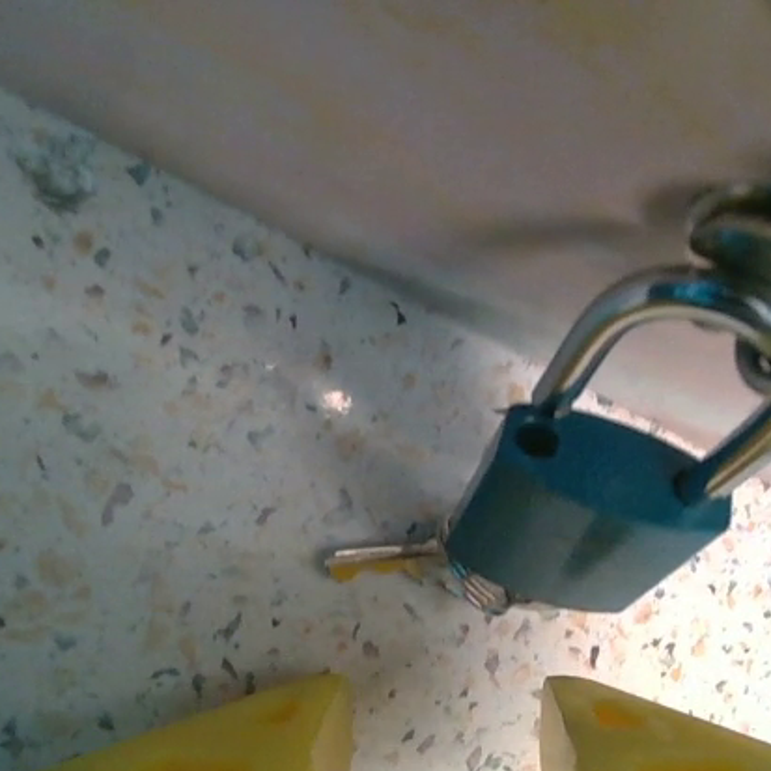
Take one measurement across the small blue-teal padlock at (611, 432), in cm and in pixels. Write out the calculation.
True span ~ 2.4 cm
Endpoints: (542, 378), (726, 523)
Span in pixels = sqrt((726 - 542)**2 + (523 - 378)**2) = 234 px
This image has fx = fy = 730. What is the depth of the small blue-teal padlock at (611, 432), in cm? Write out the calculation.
Distance from the camera = focal length * true span / span in pixels = 730 * 2.4 / 234 = 7.5 cm
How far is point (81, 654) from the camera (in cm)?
8.1
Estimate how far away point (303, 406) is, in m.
0.093
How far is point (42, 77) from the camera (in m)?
0.073
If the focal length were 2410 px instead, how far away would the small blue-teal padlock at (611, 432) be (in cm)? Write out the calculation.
Distance from the camera = focal length * true span / span in pixels = 2410 * 2.4 / 234 = 24.7 cm
